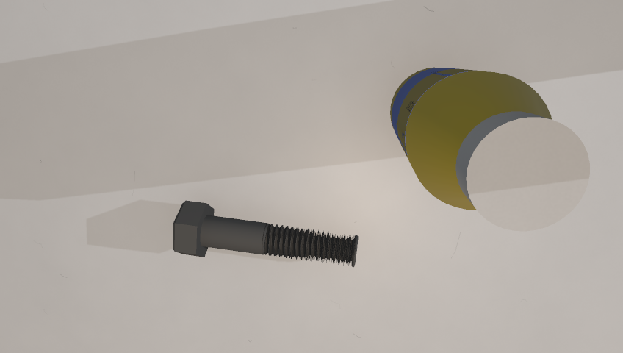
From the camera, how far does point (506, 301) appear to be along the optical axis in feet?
0.924

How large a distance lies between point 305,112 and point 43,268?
21.7cm

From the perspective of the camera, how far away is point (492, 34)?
24.3cm

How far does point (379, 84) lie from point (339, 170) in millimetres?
56

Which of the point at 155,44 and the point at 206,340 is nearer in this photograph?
the point at 155,44

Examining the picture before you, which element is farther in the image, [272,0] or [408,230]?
[408,230]

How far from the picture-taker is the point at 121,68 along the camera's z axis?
0.270 metres

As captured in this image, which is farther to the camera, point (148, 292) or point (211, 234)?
point (148, 292)

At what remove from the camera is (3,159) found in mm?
294

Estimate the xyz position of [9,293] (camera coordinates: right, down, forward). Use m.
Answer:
(-0.218, 0.084, 0.320)

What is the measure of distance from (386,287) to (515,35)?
0.168 meters

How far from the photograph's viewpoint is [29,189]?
29.7 cm

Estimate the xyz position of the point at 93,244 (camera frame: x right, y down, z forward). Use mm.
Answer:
(-149, 46, 303)

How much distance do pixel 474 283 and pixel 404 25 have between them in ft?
0.538

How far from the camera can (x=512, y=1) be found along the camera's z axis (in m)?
0.238

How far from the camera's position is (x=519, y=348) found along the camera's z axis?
28.9cm

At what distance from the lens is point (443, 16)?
0.799 ft
